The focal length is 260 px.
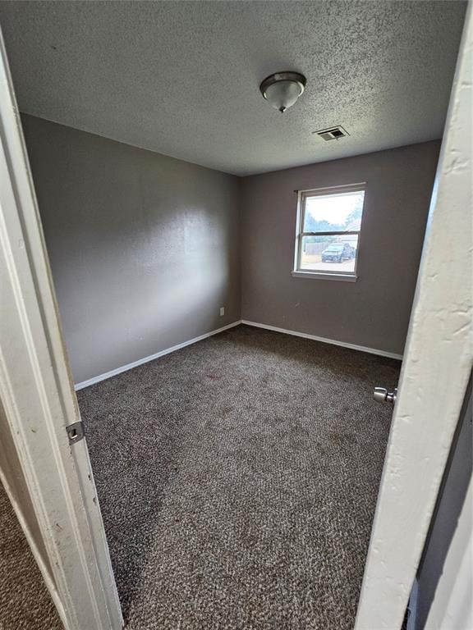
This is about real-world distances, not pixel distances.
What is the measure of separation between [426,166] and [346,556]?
10.7 ft

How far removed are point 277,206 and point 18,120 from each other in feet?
11.5

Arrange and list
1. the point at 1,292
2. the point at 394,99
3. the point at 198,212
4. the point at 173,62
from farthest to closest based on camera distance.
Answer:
the point at 198,212
the point at 394,99
the point at 173,62
the point at 1,292

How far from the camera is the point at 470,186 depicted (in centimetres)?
29

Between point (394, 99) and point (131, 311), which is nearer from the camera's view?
point (394, 99)

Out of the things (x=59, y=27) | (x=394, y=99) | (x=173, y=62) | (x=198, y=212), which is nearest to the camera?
(x=59, y=27)

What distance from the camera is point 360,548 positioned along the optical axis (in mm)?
1230

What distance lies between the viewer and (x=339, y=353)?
330cm

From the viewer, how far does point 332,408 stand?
225 cm

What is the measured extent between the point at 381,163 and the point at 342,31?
6.43 feet

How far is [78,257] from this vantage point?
96.0 inches

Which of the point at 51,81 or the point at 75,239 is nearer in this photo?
the point at 51,81

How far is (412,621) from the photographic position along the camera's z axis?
0.91 meters

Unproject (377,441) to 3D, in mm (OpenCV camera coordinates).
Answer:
(995, 896, 1864)

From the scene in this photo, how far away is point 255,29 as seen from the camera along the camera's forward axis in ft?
4.01

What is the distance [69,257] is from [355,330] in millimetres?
3284

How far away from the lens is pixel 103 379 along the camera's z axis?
2740mm

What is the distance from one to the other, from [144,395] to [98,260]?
1385mm

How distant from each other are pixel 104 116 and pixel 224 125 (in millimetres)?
931

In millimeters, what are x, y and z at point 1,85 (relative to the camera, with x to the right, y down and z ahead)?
(-448, -437, 503)

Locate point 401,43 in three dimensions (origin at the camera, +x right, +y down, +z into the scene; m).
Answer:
(0.81, -1.34, 1.30)

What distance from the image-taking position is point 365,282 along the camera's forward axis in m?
3.22

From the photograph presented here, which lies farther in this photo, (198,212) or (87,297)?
(198,212)
